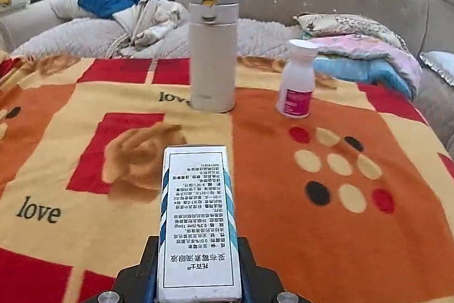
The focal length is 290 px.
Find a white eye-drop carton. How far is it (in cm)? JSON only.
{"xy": [199, 218], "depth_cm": 10.6}
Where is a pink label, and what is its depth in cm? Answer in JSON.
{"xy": [297, 103], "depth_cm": 36.8}
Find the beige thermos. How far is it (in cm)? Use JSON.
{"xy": [212, 50], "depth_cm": 33.2}
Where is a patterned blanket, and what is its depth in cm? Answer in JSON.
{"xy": [293, 246], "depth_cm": 23.1}
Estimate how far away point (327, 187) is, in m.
0.281
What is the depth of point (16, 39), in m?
1.232
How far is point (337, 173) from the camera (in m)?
0.296
